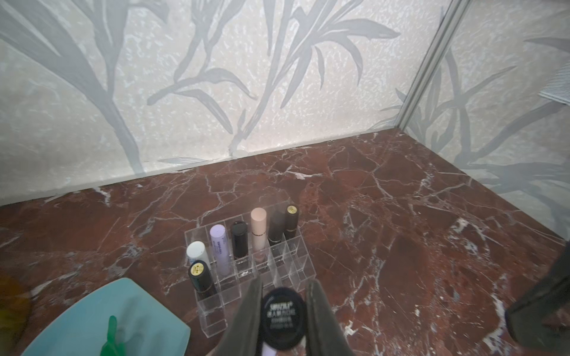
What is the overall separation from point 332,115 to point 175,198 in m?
0.461

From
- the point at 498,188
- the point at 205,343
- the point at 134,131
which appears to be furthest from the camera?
the point at 498,188

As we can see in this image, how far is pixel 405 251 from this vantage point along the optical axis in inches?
13.76

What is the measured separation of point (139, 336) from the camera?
230 millimetres

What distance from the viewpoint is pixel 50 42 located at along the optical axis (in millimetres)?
280

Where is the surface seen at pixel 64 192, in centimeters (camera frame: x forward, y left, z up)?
(36.4, 40.0, -2.5)

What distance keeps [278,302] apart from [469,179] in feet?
2.147

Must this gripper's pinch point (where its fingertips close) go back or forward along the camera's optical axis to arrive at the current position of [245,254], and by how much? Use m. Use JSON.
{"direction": "forward", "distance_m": 0.163}

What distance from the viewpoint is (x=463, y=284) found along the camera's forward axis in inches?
12.50

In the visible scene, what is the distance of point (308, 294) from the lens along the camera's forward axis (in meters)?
0.081

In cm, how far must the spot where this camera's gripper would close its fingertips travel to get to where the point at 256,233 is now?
15.5

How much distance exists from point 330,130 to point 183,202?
455 millimetres

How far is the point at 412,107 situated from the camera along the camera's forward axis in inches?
26.82

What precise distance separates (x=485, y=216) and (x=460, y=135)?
0.268 metres

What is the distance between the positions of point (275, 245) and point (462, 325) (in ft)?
0.916

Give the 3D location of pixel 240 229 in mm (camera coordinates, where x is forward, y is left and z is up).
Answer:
(233, 51, -57)

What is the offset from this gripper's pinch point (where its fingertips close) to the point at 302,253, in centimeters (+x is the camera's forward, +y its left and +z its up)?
(23.0, -3.1, -6.7)

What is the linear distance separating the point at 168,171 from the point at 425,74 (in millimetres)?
771

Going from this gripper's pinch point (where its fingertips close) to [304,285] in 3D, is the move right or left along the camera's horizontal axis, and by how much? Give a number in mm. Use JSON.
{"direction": "right", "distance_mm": 30}

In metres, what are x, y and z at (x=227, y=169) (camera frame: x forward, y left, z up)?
(0.450, 0.127, 0.015)

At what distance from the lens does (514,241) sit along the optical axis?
1.276ft

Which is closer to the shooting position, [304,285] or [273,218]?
[273,218]

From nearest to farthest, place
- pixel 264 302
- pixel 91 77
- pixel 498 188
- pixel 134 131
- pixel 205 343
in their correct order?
pixel 264 302
pixel 205 343
pixel 91 77
pixel 134 131
pixel 498 188

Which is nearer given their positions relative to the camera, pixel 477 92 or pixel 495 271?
pixel 495 271

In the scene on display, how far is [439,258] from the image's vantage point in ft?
1.137

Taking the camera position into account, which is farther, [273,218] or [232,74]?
[232,74]

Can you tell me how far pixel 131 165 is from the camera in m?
0.424
